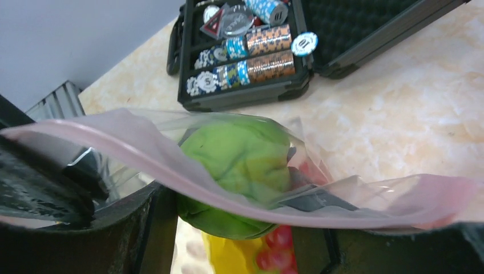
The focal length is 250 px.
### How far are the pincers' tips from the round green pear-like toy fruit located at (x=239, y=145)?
36 millimeters in a straight line.

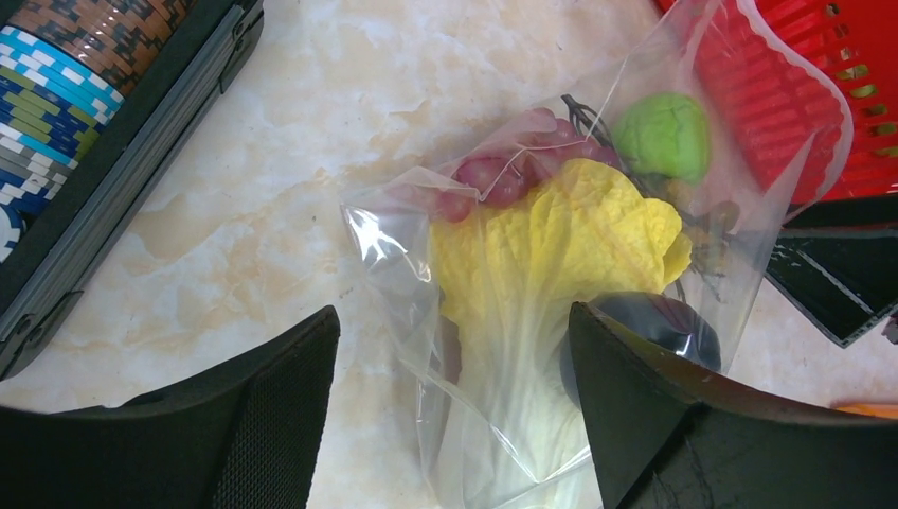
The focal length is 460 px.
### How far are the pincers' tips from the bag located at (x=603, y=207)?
106 millimeters in a straight line.

